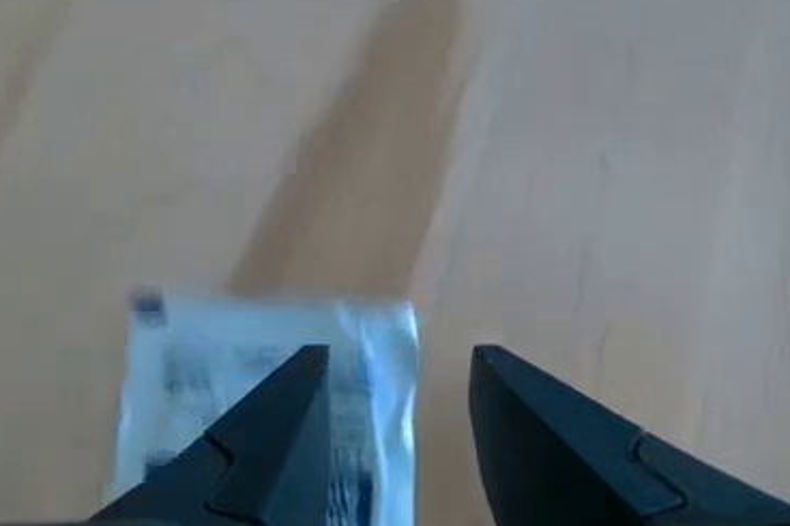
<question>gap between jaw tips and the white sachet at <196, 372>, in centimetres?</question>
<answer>About 3.6 cm straight-line.</answer>
